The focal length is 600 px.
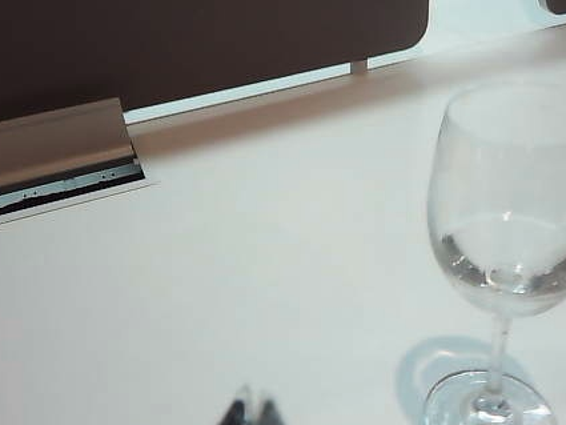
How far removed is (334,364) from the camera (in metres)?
0.40

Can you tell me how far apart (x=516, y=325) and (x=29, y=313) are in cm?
35.4

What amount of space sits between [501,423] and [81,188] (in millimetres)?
449

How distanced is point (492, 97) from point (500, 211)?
0.179ft

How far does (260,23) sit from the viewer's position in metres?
0.71

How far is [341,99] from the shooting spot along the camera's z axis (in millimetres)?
741

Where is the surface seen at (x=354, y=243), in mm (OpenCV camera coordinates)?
(60, 26, 504)

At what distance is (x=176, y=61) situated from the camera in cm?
69.4

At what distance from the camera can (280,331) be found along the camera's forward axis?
428mm

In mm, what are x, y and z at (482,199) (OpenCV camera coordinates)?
(82, -5, 244)

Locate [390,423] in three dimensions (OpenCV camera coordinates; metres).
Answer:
(0.063, 0.123, 0.359)

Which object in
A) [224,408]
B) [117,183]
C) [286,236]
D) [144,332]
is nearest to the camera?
[224,408]

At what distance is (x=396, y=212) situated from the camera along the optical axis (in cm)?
53.3

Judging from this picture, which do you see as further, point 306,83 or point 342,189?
point 306,83

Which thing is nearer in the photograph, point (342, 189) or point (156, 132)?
point (342, 189)

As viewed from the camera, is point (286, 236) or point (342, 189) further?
point (342, 189)

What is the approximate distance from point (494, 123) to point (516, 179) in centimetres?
3.9

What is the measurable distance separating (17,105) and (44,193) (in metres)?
0.11

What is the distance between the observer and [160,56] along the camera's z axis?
0.68 m

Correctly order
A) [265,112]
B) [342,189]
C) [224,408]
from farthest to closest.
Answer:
[265,112] → [342,189] → [224,408]

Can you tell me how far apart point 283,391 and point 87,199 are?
0.31 m

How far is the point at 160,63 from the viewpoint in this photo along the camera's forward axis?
27.10 inches

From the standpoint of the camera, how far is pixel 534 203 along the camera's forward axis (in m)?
0.23
